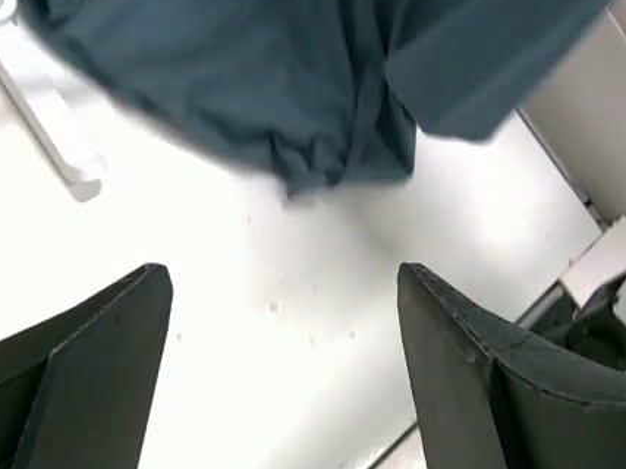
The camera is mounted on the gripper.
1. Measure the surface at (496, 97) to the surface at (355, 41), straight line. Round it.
About 6 in.
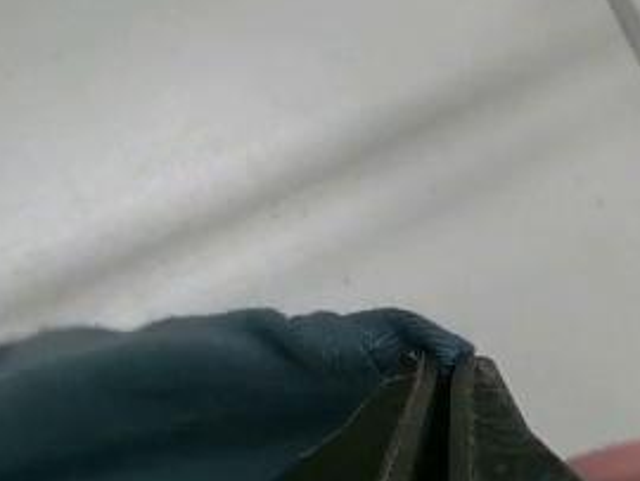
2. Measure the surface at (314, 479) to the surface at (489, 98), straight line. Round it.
About 21 in.
